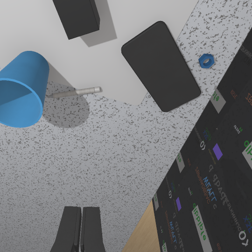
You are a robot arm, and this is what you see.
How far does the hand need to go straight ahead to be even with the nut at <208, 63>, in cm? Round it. I'd say 27 centimeters.
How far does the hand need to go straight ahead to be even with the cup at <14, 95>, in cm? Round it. I'd say 23 centimeters.
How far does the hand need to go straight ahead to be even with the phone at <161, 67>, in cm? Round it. I'd say 27 centimeters.
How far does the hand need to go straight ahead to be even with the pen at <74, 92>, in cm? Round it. I'd say 27 centimeters.
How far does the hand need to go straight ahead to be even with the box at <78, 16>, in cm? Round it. I'd say 23 centimeters.
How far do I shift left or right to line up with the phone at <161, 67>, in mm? Just about 99 millimeters right.
